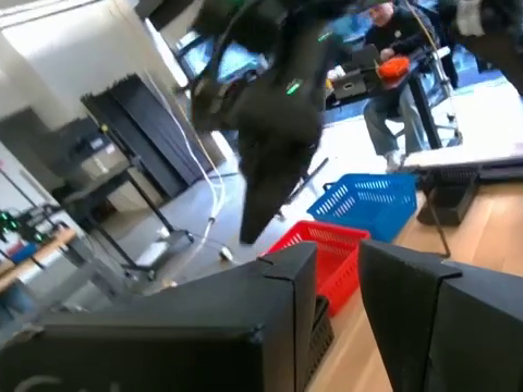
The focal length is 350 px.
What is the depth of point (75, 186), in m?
2.65
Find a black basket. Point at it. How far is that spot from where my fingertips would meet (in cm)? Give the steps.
Where the fingertips would meet: at (335, 262), depth ≈ 11.0 cm
Black basket: at (448, 184), depth ≈ 74.8 cm
Forward = object depth - fingertip depth = 74.8 - 11.0 = 63.8 cm
Right of the fingertips ≈ 30.0 cm
Down from the fingertips ≈ -5.3 cm
Straight-line distance = √(forward² + right² + down²) = √(63.8² + 30.0² + (-5.3)²) = 70.7 cm
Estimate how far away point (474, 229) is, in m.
0.62
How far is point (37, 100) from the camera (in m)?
3.29
